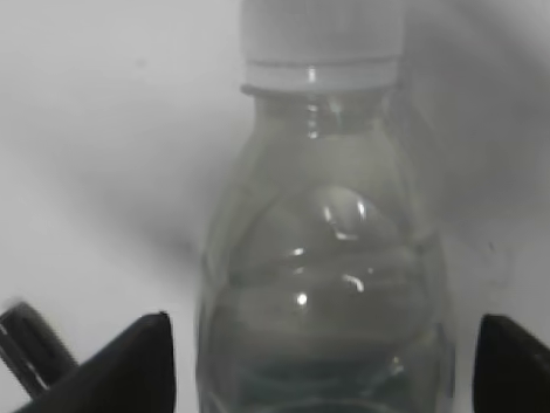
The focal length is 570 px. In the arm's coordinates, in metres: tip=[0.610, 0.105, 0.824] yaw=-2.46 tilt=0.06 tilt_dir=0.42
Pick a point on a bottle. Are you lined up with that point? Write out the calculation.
Bottle: pixel (327, 293)
Going straight down, the gripper lands at: (328, 292)
Error right in the image ≈ -0.001 m
Error up in the image ≈ -0.001 m
Image right, in the arm's axes = (cos(yaw), sin(yaw)) = (cos(-2.46), sin(-2.46)) = (-0.777, -0.630)
Image up, in the arm's axes = (-sin(yaw), cos(yaw)) = (0.630, -0.777)
Move = error right × image right + error up × image up = -0.001 × (-0.777, -0.630) + (-0.001) × (0.630, -0.777) = (0.000, 0.001) m
Target = tip + move = (0.610, 0.105) + (0.000, 0.001) = (0.610, 0.106) m
Distance to move = √(0.000² + 0.001²) = 0.001 m
Lined up (within 0.02 m)? 0.001 < 0.02, so yes
